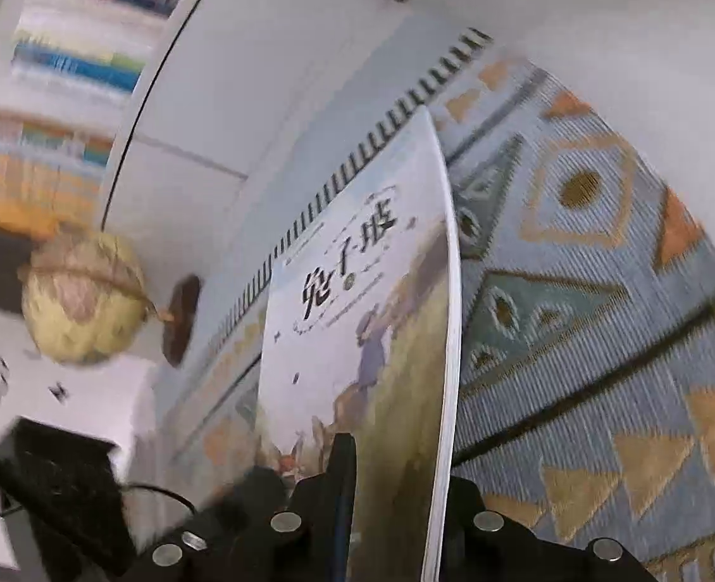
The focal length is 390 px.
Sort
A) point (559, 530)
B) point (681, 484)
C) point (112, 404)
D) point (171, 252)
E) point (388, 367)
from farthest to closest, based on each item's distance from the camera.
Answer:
point (112, 404) > point (171, 252) > point (388, 367) > point (559, 530) > point (681, 484)

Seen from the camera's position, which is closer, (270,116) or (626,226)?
(626,226)

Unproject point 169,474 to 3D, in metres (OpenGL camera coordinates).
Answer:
(-0.268, -0.244, -0.454)

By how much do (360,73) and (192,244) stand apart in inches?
15.05

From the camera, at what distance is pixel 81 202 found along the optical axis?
491 millimetres

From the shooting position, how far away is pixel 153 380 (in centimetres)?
68.7

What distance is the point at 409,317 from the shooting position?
0.516ft

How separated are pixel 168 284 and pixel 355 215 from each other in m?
0.500

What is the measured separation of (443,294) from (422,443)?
55 mm

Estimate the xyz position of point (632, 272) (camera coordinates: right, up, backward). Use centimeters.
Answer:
(8.5, 0.9, -10.0)

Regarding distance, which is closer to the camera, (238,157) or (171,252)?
(238,157)

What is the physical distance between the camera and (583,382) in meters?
0.103

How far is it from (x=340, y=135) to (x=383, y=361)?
0.196 metres

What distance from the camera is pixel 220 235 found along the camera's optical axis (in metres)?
0.503

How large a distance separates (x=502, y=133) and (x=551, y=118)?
26mm

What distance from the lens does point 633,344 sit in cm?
9.4

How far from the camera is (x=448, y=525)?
0.252ft

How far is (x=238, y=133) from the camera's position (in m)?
0.438

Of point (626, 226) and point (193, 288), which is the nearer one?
point (626, 226)

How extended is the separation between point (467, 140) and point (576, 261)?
0.089 meters

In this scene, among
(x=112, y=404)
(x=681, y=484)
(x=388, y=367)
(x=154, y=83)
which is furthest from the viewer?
(x=112, y=404)

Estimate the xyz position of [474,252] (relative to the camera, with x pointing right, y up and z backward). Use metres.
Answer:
(0.048, 0.017, -0.155)

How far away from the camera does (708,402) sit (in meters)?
0.070
